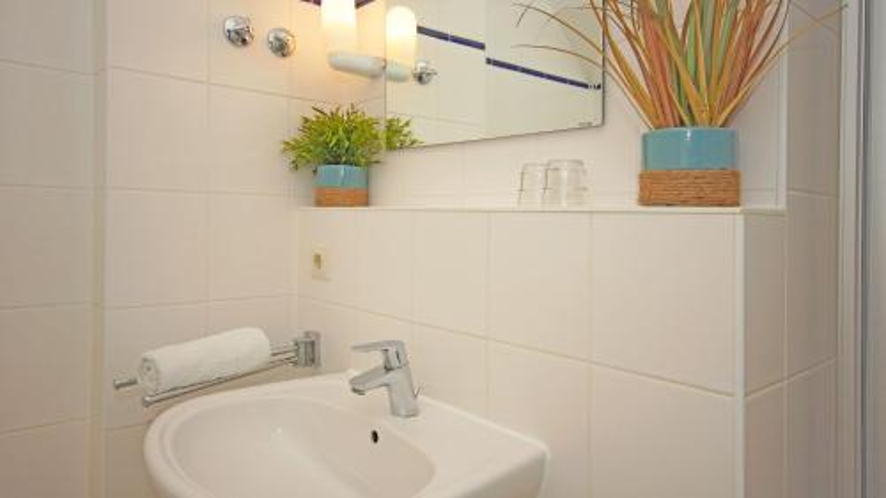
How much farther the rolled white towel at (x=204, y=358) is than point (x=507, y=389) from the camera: 16 cm.
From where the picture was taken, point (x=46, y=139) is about 125 cm away.
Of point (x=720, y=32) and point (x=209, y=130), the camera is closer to point (x=720, y=32).
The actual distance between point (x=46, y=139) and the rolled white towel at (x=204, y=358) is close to 49 cm.
